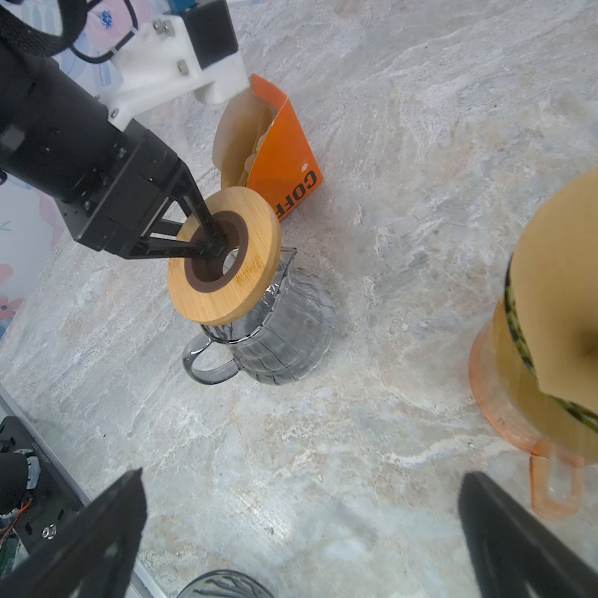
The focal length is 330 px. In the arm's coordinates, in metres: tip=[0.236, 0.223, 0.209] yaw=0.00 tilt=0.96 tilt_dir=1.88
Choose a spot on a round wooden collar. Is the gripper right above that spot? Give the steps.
Round wooden collar: pixel (214, 297)
Where the gripper would land: (401, 470)
Gap right in the image ≈ -0.096 m
Gap up in the image ≈ 0.104 m
Image right, in the arm's axes = (cos(yaw), sin(yaw)) = (cos(0.00), sin(0.00)) = (1.000, 0.000)
Image up, in the arm's axes = (-sin(yaw), cos(yaw)) = (0.000, 1.000)
Move = gap right × image right + gap up × image up = -0.096 × (1.000, 0.000) + 0.104 × (0.000, 1.000) = (-0.096, 0.104) m
New position = tip + move = (0.236, 0.223) + (-0.096, 0.104) = (0.140, 0.327) m
Distance to move = √((-0.096)² + 0.104²) = 0.142 m
Lined up (within 0.02 m)? 0.142 ≥ 0.02, so no
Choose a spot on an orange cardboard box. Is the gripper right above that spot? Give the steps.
Orange cardboard box: pixel (264, 158)
Where the gripper would land: (401, 470)
Gap right in the image ≈ -0.078 m
Gap up in the image ≈ 0.244 m
Image right, in the arm's axes = (cos(yaw), sin(yaw)) = (cos(0.00), sin(0.00)) = (1.000, 0.000)
Image up, in the arm's axes = (-sin(yaw), cos(yaw)) = (0.000, 1.000)
Move = gap right × image right + gap up × image up = -0.078 × (1.000, 0.000) + 0.244 × (0.000, 1.000) = (-0.078, 0.244) m
New position = tip + move = (0.236, 0.223) + (-0.078, 0.244) = (0.158, 0.467) m
Distance to move = √((-0.078)² + 0.244²) = 0.256 m
Lined up (within 0.02 m)? 0.256 ≥ 0.02, so no
